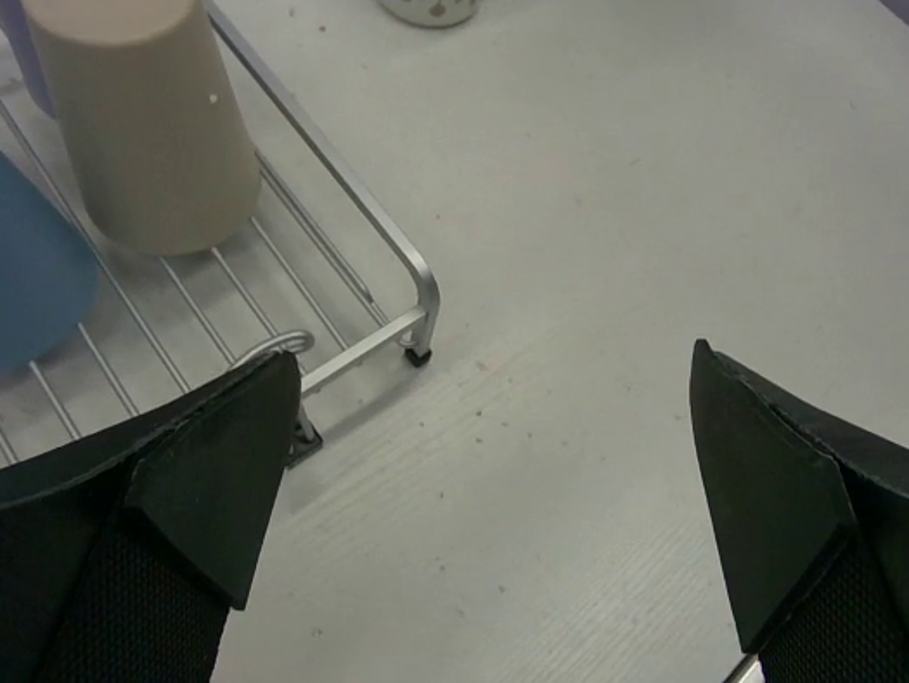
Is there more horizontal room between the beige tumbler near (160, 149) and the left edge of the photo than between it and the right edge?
No

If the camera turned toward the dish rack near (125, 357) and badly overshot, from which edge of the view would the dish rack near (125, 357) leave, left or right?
Right

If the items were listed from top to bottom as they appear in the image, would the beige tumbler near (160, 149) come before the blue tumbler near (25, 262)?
Yes

